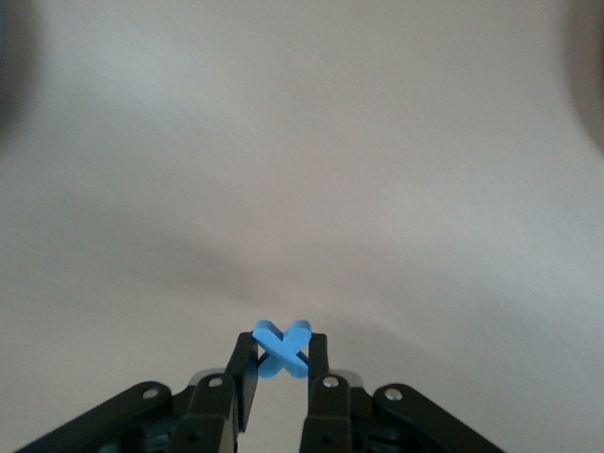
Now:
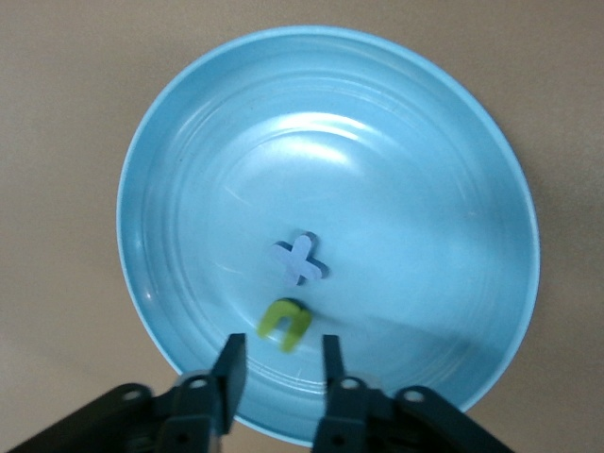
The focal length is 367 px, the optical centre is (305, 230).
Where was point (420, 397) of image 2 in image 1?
on the gripper
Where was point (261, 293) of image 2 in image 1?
out of view
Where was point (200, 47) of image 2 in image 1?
out of view
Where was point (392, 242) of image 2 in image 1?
out of view
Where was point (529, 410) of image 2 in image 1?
[42, 175]
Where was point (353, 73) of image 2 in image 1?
out of view
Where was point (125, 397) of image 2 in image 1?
on the gripper
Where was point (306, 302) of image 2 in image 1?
out of view
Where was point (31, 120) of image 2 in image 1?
out of view
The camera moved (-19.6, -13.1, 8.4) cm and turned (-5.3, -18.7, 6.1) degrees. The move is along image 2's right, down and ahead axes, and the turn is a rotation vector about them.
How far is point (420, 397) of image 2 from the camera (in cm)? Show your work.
Same point in image 1: it moves with the camera, so can't triangulate
Depth by eye ≈ 10.7 cm
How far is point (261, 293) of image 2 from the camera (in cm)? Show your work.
Same point in image 1: out of view, so can't triangulate
Depth by eye ≈ 19.9 cm
